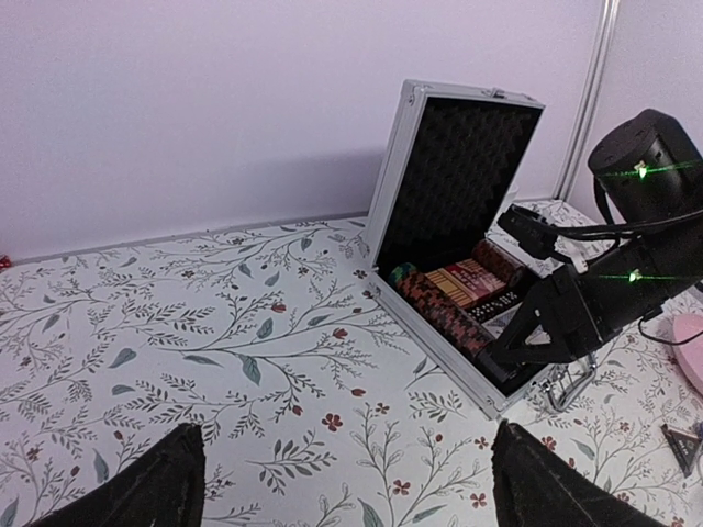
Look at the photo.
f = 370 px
- From this vantage point, how far off is the surface at x=434, y=116? I need it in m. Leave out the unit.
= 0.319
- From the camera's point of view, is the surface at x=130, y=213 or the surface at x=420, y=310 farther away?
= surface at x=130, y=213
- Determine the distance from the surface at x=369, y=479 to the surface at x=130, y=213. I need it in m. Leave out the unit.
= 0.462
- Can you tell how far the surface at x=279, y=301 is from the camera? I need it in m. Leave out the unit.
= 0.409
- Report the point-to-point distance between the surface at x=279, y=301 and the surface at x=254, y=90. I need it in m. Leave out the unit.
= 0.280
- Depth reading at the surface at x=254, y=90? I need it in m. Leave out the unit.
= 0.455
- Can you tell me which is farther away, the surface at x=369, y=479 or the surface at x=233, y=21?
= surface at x=233, y=21
- How far apart are the surface at x=420, y=310 and the surface at x=233, y=21 in real space, point to point? I need it in m. Leave out the unit.
= 0.413
